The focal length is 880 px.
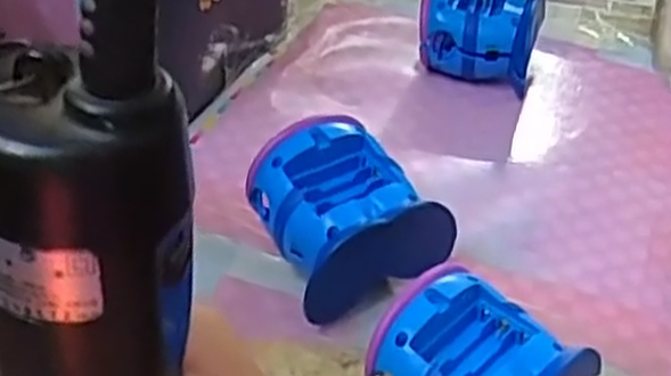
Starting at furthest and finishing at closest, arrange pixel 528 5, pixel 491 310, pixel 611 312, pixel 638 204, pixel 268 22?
pixel 268 22, pixel 528 5, pixel 638 204, pixel 611 312, pixel 491 310

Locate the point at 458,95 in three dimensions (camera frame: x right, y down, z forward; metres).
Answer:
(0.093, -0.071, 0.667)

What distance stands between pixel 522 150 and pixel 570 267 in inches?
4.64

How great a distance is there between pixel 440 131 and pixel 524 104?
70mm

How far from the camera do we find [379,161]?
48.8cm

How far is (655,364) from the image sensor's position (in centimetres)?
46.7

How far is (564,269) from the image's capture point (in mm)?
510

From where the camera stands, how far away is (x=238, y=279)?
0.50 m

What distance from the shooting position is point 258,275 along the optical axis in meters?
0.50

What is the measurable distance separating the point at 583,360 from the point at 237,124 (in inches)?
11.10

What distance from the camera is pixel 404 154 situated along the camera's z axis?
1.931 feet

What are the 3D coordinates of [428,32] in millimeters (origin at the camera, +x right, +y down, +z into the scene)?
(68, -114, 644)

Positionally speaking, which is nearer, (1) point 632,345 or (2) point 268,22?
(1) point 632,345

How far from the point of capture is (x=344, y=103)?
2.084 feet

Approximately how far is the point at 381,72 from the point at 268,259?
0.23 m

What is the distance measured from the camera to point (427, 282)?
0.44 meters

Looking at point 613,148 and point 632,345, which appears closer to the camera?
point 632,345

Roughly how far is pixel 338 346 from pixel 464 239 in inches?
4.07

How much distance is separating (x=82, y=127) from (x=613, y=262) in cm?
43.9

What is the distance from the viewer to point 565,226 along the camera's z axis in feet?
1.78

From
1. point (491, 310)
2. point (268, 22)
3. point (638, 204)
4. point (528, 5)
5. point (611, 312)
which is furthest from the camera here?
point (268, 22)

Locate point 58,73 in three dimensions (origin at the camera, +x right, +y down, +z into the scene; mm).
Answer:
(-43, -18, 137)

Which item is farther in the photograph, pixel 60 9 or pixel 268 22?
pixel 268 22
